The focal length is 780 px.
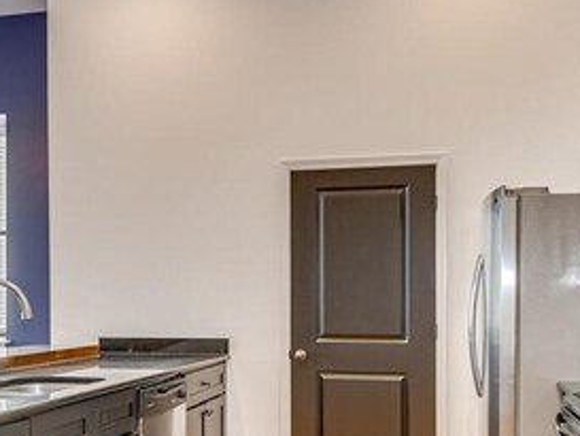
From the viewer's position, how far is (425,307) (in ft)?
14.9

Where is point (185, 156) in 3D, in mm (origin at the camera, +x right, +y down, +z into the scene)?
(-673, -390, 5020)

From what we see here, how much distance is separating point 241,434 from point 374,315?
1.12m

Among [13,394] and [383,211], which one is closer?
[13,394]

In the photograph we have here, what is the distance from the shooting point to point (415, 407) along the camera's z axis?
14.8ft

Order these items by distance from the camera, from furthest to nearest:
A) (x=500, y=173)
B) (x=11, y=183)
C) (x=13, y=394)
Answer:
(x=11, y=183)
(x=500, y=173)
(x=13, y=394)

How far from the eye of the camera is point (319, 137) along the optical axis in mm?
4839

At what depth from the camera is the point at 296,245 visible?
4.75 meters

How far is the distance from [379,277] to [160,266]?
1409 mm

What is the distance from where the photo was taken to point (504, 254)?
357 cm

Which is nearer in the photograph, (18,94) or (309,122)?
(309,122)

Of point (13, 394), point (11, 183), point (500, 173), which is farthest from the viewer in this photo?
point (11, 183)

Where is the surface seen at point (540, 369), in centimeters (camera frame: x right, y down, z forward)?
(110, 67, 346)

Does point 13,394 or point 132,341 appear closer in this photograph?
point 13,394

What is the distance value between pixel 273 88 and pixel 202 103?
1.53 ft

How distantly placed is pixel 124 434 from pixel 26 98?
3.55m

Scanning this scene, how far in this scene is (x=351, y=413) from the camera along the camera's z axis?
458 centimetres

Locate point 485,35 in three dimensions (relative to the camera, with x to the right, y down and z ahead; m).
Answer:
(1.13, -1.05, 4.68)

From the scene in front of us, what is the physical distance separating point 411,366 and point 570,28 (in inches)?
83.5

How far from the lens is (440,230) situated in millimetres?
4587

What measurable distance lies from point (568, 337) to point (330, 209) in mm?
1723

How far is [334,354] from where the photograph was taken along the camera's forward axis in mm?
4630

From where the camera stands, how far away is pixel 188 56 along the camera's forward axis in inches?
200
